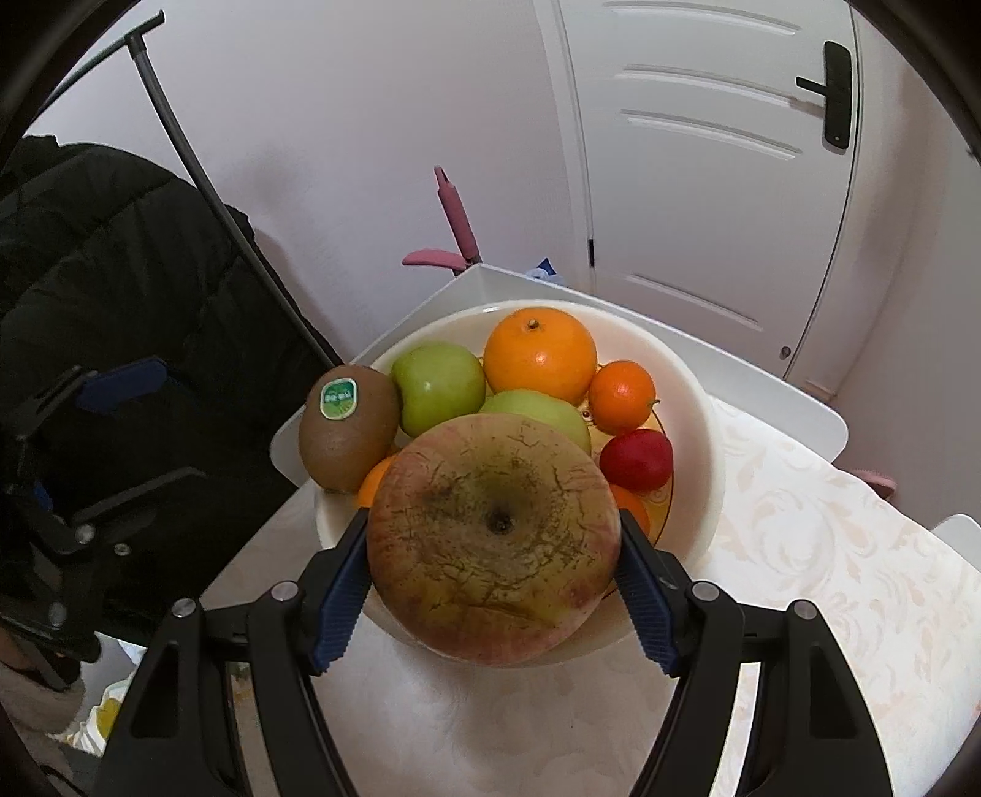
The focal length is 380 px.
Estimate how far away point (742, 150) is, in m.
0.573
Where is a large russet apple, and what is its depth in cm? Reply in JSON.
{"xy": [495, 521], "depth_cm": 8.7}
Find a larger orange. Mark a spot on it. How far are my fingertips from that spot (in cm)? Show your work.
Where the fingertips would meet: pixel (494, 521), depth ~ 12.9 cm
Larger orange: pixel (543, 350), depth ~ 17.6 cm
Ahead = object depth - fingertip depth = 17.6 - 12.9 = 4.7 cm
Right of the fingertips ~ 2.4 cm
Down from the fingertips ~ -6.9 cm
Distance = sqrt(ahead**2 + right**2 + down**2) = sqrt(4.7**2 + 2.4**2 + (-6.9)**2) = 8.7 cm
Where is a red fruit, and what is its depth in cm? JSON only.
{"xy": [635, 460], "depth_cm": 15.6}
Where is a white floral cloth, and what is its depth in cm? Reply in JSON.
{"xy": [417, 723], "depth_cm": 12.7}
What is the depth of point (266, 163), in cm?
41.1
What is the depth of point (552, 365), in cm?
17.6
